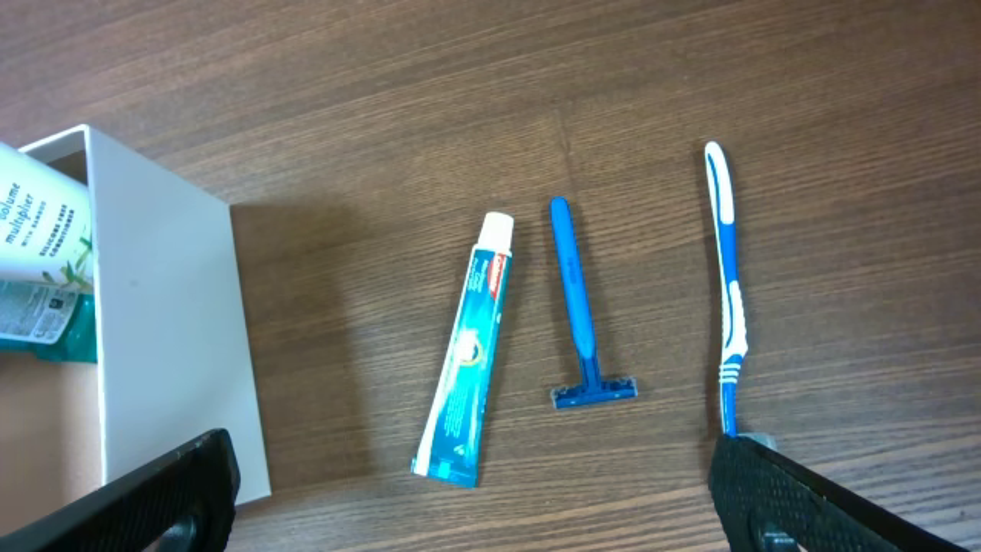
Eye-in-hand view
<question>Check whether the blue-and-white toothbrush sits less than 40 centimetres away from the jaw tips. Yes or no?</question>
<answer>yes</answer>
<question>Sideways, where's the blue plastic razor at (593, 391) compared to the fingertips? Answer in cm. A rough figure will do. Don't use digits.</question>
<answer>five centimetres to the right</answer>
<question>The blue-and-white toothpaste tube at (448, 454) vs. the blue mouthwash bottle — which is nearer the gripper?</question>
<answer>the blue-and-white toothpaste tube</answer>
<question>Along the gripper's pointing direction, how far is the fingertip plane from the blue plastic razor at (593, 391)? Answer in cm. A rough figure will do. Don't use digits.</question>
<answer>thirteen centimetres</answer>
